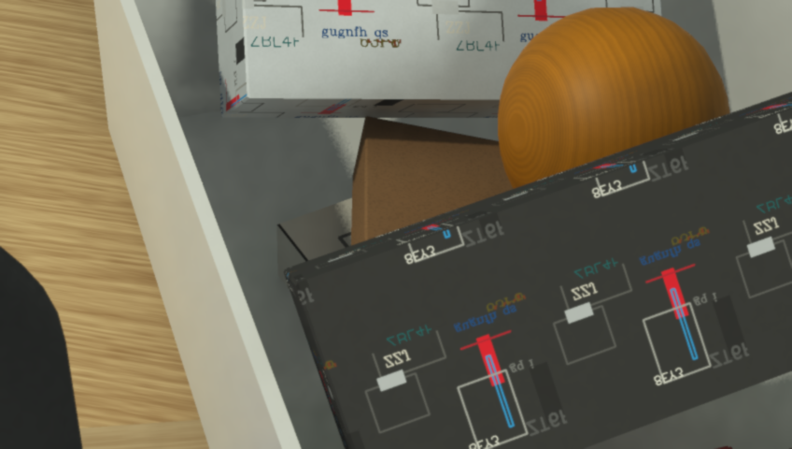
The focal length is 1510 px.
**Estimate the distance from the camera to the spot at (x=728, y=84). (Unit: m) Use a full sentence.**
The distance from the camera to the spot at (x=728, y=84) is 0.656 m.

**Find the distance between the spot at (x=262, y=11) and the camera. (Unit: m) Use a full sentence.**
The spot at (x=262, y=11) has a depth from the camera of 0.557 m.

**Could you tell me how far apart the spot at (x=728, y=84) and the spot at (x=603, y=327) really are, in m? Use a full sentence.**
Going straight from the spot at (x=728, y=84) to the spot at (x=603, y=327) covers 0.273 m.

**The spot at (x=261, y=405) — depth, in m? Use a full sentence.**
Seen from the camera, the spot at (x=261, y=405) lies at a depth of 0.418 m.

